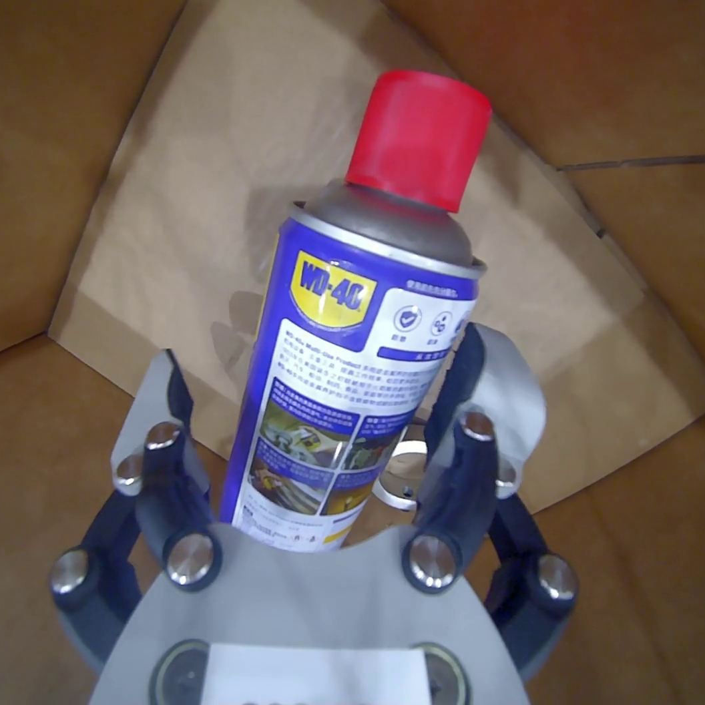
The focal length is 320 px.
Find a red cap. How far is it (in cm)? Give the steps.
Pixel: (420, 141)
Opposite edges: (403, 196), (439, 76)
Size in the image = √((439 - 403)² + (196 - 76)²) = 125 px
True size ≈ 2.8 cm
Distance from the camera = focal length · true size / size in the image = 320 · 2.8 / 125 = 7.2 cm
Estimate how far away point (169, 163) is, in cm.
12.9
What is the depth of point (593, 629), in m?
0.12
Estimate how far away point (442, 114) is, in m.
0.07
